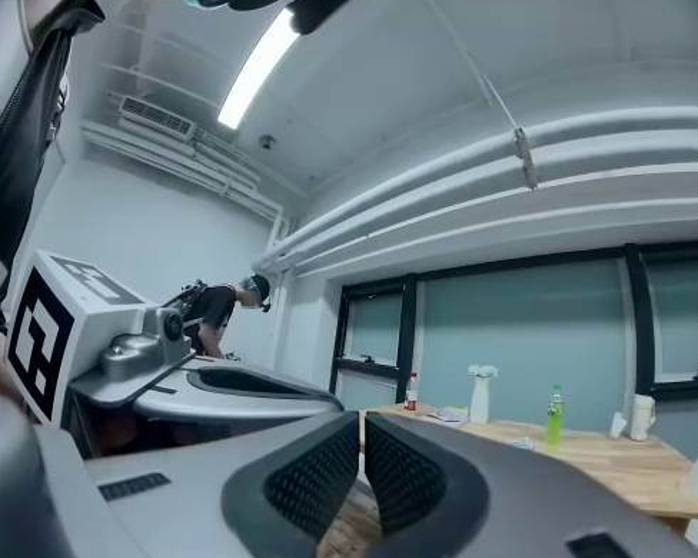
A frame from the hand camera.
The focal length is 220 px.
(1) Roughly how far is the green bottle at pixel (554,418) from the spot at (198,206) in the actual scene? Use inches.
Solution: Roughly 135.8in.
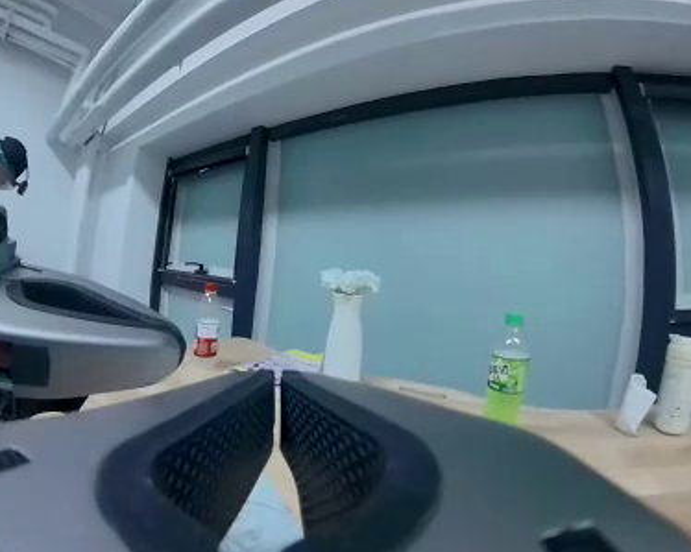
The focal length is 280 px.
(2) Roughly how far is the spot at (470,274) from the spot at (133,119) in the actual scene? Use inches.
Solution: Roughly 82.5in.
